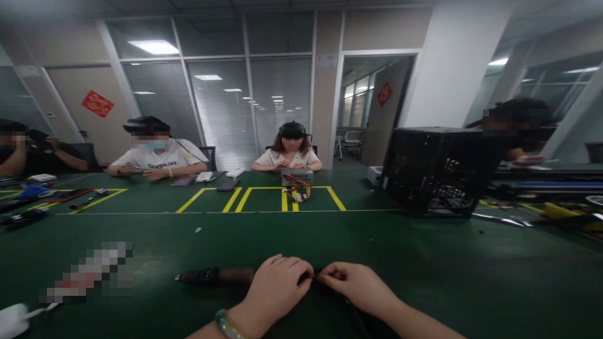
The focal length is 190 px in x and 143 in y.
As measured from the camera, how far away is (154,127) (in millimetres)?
1025

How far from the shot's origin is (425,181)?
2.087 feet

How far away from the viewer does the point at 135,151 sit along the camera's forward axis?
3.696 feet

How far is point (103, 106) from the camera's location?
8.641ft

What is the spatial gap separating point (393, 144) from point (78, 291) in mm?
1074

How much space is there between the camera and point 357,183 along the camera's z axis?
1.087 m

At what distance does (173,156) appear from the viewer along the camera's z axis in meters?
1.171

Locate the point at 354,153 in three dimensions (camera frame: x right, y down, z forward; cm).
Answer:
(132.6, -53.4, 509.8)

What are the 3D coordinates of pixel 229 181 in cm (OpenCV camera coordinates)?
(-40.6, 9.4, 101.6)

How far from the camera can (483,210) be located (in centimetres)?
74.2

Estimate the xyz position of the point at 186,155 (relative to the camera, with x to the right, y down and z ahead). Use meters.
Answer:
(-0.742, -0.122, 1.141)

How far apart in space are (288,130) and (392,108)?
2579 mm

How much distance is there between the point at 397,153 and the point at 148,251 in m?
0.912

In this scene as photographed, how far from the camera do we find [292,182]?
86.3 centimetres

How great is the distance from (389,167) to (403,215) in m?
0.280

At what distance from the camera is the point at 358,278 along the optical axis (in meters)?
0.316
